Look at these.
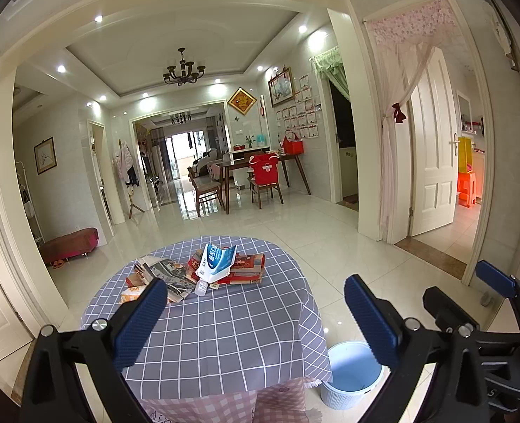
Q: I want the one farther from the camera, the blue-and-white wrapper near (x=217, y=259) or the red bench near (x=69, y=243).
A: red bench
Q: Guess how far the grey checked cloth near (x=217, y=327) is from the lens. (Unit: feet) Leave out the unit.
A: 1.0
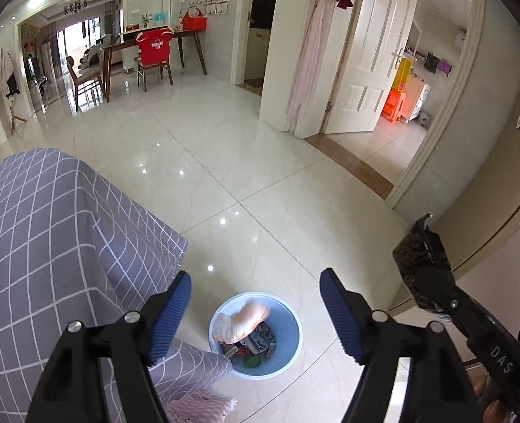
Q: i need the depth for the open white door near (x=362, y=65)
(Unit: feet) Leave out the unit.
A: 4.1
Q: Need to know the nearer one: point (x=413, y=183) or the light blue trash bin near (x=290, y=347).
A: light blue trash bin near (x=290, y=347)
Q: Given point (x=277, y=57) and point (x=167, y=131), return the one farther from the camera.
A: point (x=167, y=131)
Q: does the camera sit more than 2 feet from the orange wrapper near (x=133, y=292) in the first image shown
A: no
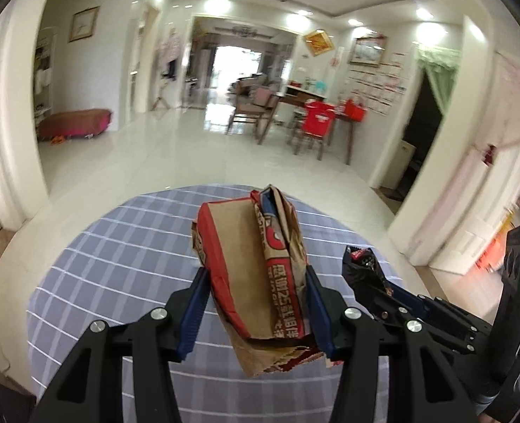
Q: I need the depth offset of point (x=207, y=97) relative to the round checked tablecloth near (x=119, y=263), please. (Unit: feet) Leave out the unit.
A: 12.7
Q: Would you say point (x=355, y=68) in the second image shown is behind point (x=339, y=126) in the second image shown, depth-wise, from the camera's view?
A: no
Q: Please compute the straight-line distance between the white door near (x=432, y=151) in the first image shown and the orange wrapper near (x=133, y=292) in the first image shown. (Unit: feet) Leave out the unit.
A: 7.4
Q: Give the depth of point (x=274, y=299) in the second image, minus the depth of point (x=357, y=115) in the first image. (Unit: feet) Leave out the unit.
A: -3.4
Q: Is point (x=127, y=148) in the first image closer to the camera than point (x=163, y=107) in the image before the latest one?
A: no
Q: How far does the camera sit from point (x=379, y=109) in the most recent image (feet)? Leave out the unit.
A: 7.7
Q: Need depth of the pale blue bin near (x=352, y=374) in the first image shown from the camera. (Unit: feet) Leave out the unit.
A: 2.2
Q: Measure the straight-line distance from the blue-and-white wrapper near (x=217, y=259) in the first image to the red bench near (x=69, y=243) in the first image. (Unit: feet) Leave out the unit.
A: 9.8
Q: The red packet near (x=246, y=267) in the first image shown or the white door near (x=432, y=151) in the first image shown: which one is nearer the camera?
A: red packet
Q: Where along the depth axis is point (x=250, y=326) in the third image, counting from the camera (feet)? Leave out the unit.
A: 0.3
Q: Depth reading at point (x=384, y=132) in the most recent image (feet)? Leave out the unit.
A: 7.5
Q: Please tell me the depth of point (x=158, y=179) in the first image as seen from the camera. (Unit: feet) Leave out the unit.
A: 14.9
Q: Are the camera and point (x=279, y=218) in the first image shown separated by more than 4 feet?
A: yes
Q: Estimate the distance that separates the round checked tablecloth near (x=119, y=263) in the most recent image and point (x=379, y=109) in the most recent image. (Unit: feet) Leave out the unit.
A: 10.2
